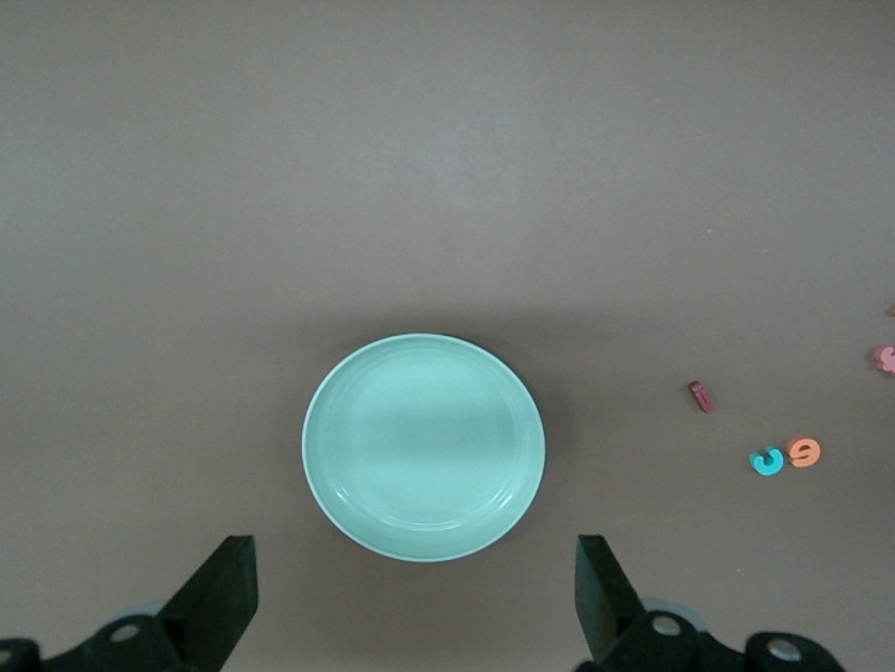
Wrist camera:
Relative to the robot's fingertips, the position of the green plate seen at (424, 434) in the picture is higher.
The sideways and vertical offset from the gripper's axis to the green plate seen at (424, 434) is 1 cm left and 4 cm down.
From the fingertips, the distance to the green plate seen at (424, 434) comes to 30 cm.
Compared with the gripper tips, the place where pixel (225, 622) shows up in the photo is lower.
